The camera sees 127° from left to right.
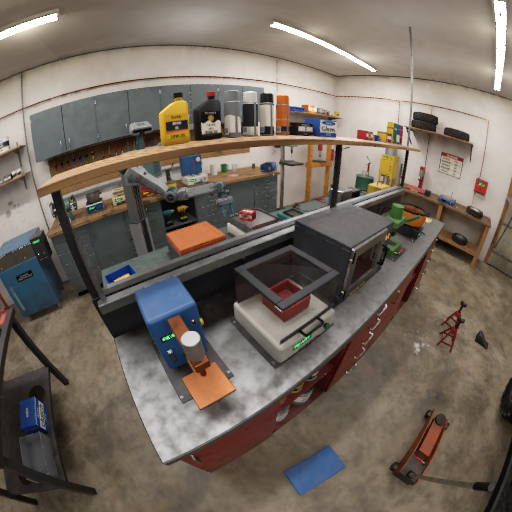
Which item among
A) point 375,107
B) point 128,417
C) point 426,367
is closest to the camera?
point 128,417

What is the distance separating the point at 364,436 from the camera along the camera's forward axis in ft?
3.61

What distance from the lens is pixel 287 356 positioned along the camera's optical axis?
0.72 metres

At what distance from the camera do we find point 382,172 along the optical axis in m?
3.70

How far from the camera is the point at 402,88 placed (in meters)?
2.90

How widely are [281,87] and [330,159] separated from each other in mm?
1760

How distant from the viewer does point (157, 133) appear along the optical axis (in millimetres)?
2570

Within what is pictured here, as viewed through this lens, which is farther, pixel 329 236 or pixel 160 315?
pixel 329 236

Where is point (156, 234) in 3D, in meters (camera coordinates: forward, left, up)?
(2.602, 1.199, 0.259)

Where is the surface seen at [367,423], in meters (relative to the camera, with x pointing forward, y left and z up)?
(1.179, -0.775, -1.165)

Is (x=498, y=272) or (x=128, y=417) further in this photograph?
(x=498, y=272)

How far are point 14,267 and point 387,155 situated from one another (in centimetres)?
574.8

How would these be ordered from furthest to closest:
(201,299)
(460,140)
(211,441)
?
(460,140), (201,299), (211,441)

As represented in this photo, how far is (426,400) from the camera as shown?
1.21m

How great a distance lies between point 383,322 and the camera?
145.8cm

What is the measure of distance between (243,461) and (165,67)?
4070mm

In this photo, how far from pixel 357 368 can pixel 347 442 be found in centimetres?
63.2

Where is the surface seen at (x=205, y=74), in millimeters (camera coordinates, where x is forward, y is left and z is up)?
(2517, 716, 2574)

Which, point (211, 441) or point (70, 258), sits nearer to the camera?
point (211, 441)

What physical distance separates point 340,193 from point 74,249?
166.7cm

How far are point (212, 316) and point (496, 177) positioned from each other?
4.59 meters

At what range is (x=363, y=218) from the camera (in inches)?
40.59

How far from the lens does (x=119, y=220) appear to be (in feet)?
7.35
